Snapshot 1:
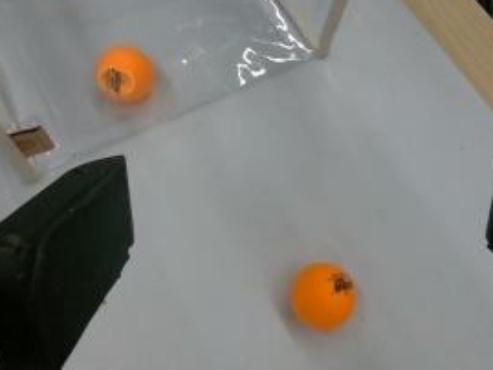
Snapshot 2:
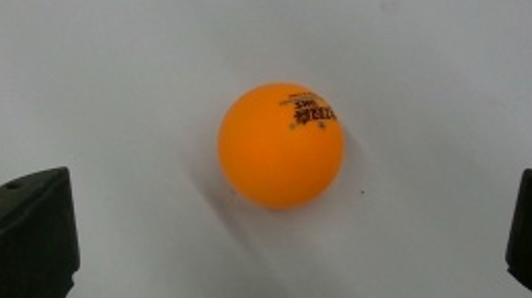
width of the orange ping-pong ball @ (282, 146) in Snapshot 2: 38 mm.
